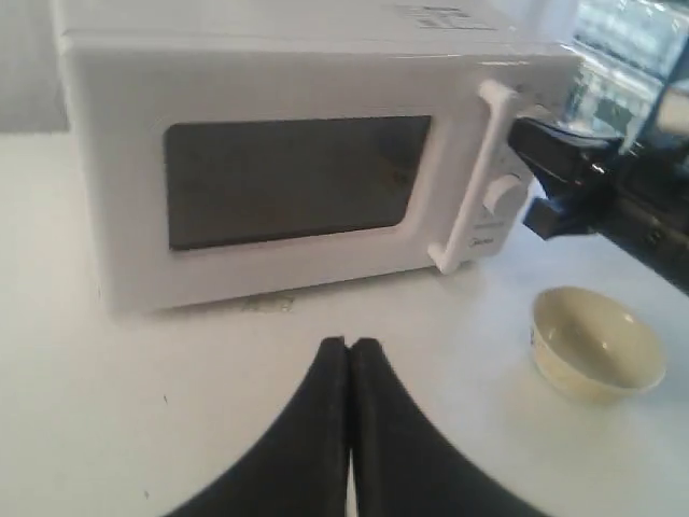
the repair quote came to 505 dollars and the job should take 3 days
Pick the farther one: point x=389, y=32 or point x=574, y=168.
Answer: point x=389, y=32
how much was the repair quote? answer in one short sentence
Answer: the repair quote was 505 dollars.
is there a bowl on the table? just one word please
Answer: yes
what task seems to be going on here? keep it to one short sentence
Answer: a robot arm seems to be opening or closing the microwave door.
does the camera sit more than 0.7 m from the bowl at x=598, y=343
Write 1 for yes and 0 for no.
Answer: 0
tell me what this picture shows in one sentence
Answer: a white microwave sits on a pale table with a black robot gripper by its handle, a beige bowl to the right and dark gripper fingers in the foreground.
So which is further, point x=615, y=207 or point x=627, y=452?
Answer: point x=627, y=452
